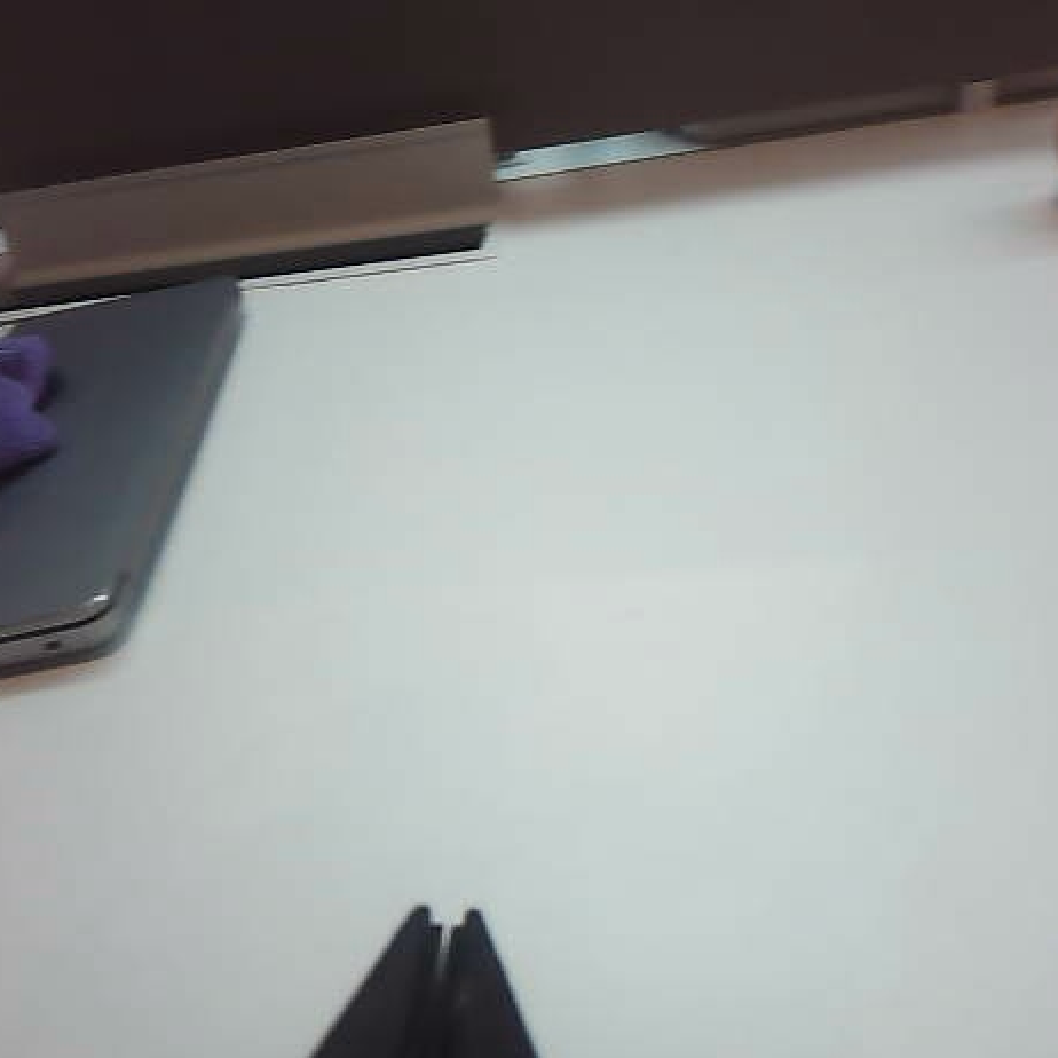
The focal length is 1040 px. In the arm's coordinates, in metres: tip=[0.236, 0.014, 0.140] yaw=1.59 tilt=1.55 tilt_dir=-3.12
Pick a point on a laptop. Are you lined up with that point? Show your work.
Laptop: pixel (51, 527)
Going straight down, the gripper lands: below the image
Gap right in the image ≈ -0.204 m
Gap up in the image ≈ 0.276 m
Image right, in the arm's axes = (cos(yaw), sin(yaw)) = (cos(1.59), sin(1.59)) = (-0.019, 1.000)
Image up, in the arm's axes = (-sin(yaw), cos(yaw)) = (-1.000, -0.019)
Move = gap right * image right + gap up * image up = -0.204 * (-0.019, 1.000) + 0.276 * (-1.000, -0.019) = (-0.272, -0.209) m
Target = tip + move = (0.236, 0.014) + (-0.272, -0.209) = (-0.036, -0.195) m
Length of the move = sqrt((-0.272)^2 + (-0.209)^2) = 0.343 m
Lined up (within 0.02 m)? 0.343 >= 0.02, so no
